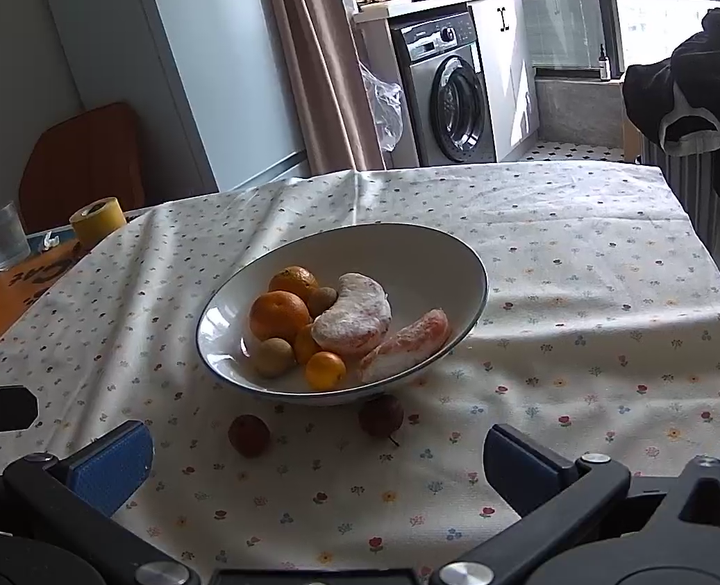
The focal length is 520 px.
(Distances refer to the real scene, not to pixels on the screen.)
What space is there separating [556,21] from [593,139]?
71.3cm

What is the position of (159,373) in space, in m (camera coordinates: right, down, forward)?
(-0.159, 0.065, 0.387)

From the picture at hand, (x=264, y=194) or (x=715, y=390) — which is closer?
(x=715, y=390)

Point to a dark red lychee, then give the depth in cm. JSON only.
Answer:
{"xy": [249, 434], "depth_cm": 29.8}

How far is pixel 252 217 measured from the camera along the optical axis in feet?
2.068

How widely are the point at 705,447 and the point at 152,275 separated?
0.518 metres

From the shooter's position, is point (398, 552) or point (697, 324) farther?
point (697, 324)

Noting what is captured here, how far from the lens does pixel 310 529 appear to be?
0.812 feet

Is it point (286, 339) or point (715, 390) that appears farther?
point (286, 339)

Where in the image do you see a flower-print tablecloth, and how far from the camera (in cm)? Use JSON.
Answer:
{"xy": [578, 275], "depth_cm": 38.5}

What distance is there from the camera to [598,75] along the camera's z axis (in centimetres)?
248.2

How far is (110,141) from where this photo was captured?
3.892ft

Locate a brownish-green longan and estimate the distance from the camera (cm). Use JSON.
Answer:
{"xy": [274, 356], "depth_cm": 34.1}

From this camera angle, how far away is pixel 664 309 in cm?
32.8

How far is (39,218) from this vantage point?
124.9cm

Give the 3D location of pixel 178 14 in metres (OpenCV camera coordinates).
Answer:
(-0.405, -0.647, 1.022)

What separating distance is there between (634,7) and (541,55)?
664mm

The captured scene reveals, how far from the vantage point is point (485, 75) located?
7.070 ft

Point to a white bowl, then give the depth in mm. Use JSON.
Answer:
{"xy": [467, 267], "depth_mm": 366}

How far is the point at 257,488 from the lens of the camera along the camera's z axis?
277 millimetres

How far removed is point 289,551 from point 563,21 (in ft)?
10.027
